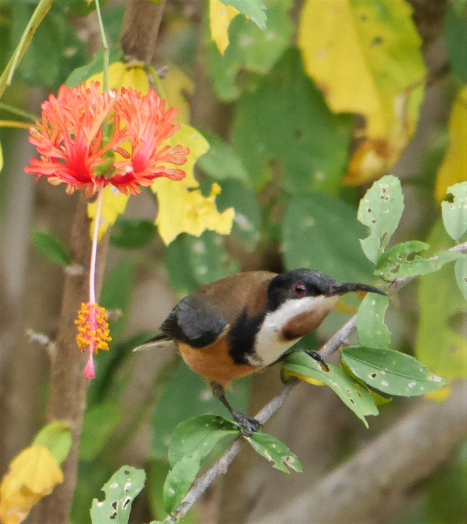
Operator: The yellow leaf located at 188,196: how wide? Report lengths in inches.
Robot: 1.1 in
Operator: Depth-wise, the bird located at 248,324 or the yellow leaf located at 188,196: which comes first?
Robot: the yellow leaf
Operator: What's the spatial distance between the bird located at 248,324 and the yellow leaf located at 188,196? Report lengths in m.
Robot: 0.094 m
